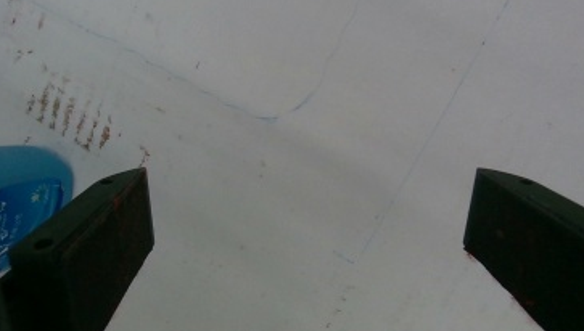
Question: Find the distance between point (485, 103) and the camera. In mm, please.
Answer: Roughly 197 millimeters.

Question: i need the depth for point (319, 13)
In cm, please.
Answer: 20.7 centimeters, roughly.

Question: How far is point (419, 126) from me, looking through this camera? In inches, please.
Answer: The camera is 8.0 inches from point (419, 126).

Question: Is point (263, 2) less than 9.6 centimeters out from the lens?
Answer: no

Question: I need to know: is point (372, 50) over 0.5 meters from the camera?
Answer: no

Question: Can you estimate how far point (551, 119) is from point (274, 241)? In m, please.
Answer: Around 0.170 meters, point to point.

